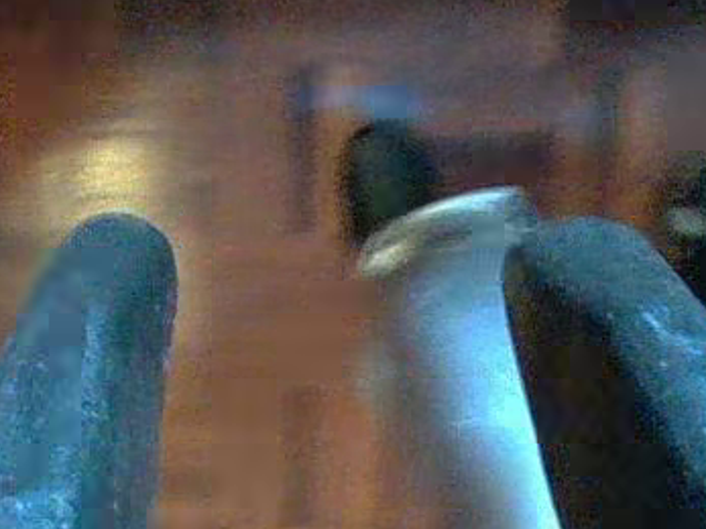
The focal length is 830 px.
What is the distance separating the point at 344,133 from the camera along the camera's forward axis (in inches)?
24.91

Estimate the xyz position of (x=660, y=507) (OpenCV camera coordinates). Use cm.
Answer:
(2.4, 1.9, 6.8)

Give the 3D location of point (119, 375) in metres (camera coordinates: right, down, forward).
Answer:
(-0.020, 0.009, 0.068)

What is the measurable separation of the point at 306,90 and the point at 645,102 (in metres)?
0.262

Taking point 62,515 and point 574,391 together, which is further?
point 574,391

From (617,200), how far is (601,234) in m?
0.591

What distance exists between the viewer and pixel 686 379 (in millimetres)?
69

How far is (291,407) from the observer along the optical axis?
26.73 inches

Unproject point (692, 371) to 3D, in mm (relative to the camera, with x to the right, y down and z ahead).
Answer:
(28, 9, 70)

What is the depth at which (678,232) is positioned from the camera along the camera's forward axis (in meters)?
0.655

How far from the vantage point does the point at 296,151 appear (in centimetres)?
63.4

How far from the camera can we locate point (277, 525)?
70.4 centimetres

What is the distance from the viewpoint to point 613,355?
0.076 meters

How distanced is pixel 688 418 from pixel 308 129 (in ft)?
1.899

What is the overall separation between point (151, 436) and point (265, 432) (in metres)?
0.614

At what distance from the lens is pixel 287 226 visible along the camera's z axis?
2.122 ft

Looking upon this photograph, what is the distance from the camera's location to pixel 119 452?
0.217ft

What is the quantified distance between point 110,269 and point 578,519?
5.4 cm

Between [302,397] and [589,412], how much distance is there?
60.7cm
